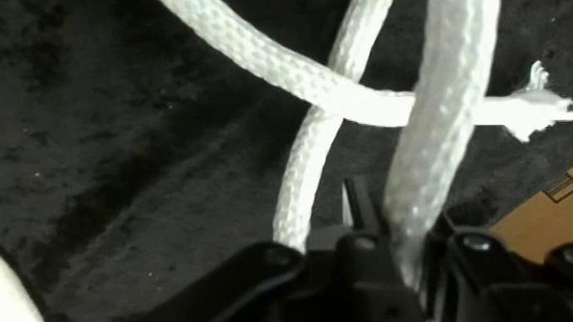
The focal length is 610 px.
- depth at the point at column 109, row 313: 28.2 centimeters
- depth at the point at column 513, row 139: 29.9 centimeters
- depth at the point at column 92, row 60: 20.7 centimeters
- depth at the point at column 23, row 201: 23.2 centimeters
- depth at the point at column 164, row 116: 23.0 centimeters
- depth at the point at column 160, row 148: 23.8 centimeters
